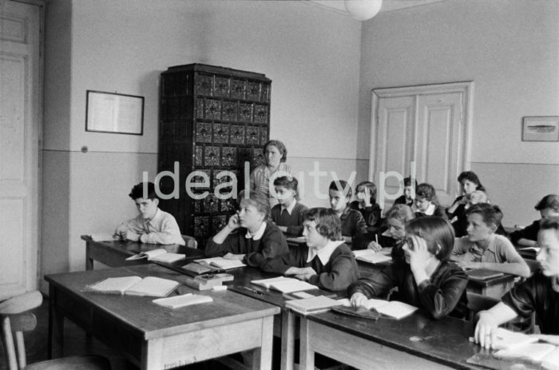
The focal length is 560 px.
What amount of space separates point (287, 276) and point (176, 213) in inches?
103

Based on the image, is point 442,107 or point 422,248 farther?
point 442,107

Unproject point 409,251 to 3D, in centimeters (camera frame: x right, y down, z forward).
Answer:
(59, 30, 256)

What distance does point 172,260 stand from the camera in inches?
140

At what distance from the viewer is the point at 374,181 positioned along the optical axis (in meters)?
8.07

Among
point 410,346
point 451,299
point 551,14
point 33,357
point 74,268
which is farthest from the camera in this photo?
point 551,14

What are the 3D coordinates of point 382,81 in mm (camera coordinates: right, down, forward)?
(1470, -1464, 7945)

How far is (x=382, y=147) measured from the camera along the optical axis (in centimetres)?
802

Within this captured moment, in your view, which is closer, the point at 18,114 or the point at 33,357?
the point at 33,357

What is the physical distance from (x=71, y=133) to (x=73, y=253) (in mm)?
1126

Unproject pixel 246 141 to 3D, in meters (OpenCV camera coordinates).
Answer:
(-0.35, -0.45, 5.87)

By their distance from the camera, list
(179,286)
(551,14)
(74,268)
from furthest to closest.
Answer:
(551,14)
(74,268)
(179,286)

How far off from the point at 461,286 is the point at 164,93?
404 centimetres

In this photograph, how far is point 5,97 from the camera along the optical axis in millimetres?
5250

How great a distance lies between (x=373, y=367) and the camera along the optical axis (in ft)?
7.13

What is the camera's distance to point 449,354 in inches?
76.9

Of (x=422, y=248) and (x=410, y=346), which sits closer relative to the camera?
(x=410, y=346)

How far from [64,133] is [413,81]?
462 cm

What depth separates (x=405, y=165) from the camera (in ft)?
25.6

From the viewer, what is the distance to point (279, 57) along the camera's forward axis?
7035 mm

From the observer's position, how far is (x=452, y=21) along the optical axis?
23.6ft

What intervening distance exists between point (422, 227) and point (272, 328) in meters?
0.83

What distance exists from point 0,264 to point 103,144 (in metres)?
1.49
